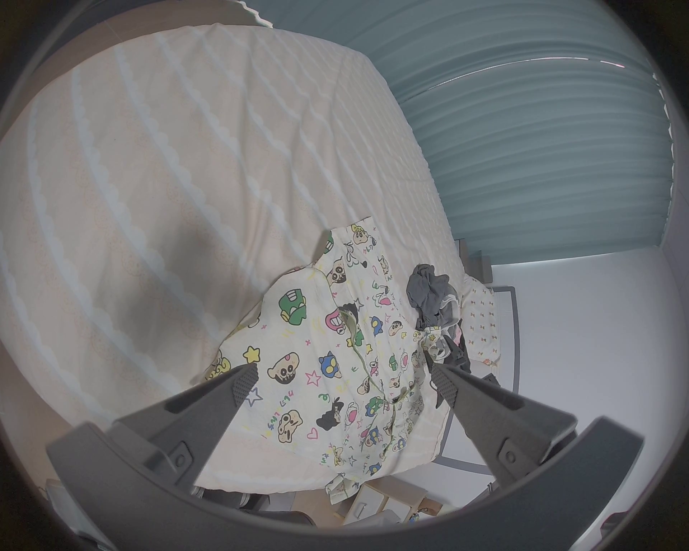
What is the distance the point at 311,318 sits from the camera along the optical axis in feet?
0.856

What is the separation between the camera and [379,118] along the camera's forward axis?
0.541 m

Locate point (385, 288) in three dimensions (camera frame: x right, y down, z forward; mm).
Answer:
(94, 30, 415)

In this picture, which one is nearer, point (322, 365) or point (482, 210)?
point (322, 365)

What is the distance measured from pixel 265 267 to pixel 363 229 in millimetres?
226

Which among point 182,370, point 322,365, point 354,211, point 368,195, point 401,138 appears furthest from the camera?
point 401,138

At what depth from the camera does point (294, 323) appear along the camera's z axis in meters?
0.240

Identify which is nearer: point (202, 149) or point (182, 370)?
point (182, 370)

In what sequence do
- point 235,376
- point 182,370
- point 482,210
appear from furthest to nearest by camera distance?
point 482,210
point 182,370
point 235,376

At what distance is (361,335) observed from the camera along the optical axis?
33.8 cm

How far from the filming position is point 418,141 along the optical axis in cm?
104.9

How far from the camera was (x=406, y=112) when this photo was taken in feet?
3.035

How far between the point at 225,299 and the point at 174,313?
0.055 meters

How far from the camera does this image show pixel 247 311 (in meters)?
0.197

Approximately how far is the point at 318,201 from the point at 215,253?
0.183 metres

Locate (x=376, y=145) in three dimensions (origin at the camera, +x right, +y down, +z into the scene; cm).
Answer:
(9.8, -38.9, 48.4)

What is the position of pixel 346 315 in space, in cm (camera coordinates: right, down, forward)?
(0.5, 6.5, 29.3)

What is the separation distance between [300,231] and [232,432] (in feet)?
0.908

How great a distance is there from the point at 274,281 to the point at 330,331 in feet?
0.380

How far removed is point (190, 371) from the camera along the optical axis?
141mm

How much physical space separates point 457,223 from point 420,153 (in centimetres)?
83.1

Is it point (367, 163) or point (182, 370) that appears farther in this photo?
point (367, 163)

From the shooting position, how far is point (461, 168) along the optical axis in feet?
3.493
